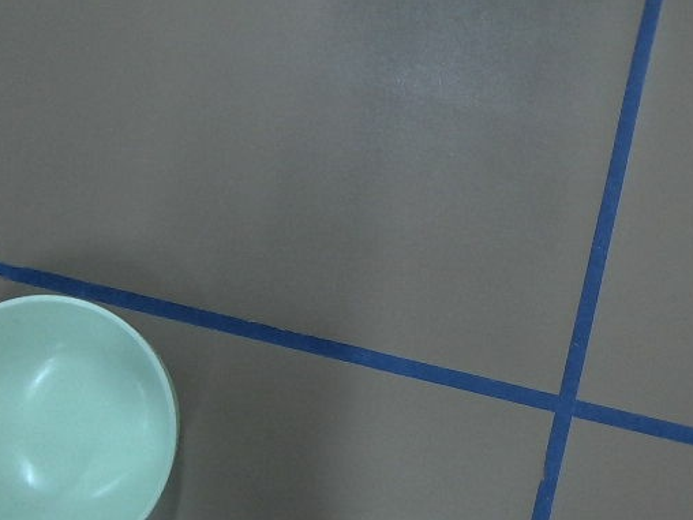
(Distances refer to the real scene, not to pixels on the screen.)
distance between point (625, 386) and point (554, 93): 17.6 cm
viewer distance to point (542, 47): 37.8 cm
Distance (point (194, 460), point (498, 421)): 17.4 cm
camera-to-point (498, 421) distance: 35.4 cm
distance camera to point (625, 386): 35.4 cm
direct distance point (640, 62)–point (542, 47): 5.9 cm
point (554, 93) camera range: 37.4 cm
